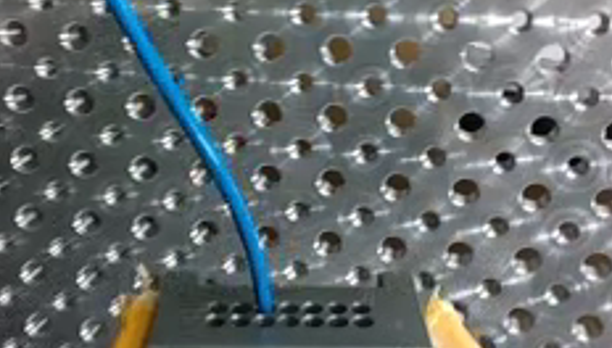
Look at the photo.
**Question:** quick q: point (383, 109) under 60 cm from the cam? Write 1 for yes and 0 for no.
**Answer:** 1

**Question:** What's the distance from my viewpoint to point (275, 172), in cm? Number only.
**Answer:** 24.9

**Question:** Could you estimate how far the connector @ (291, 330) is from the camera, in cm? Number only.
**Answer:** 11.1

